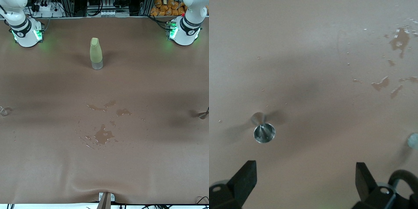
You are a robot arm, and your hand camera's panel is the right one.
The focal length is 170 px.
Find: distance between gripper tips and the small silvery jigger @ <264, 132>.
[a] 48.6 centimetres
[b] 95.2 centimetres
[c] 24.8 centimetres
[d] 186.6 centimetres
[c] 24.8 centimetres

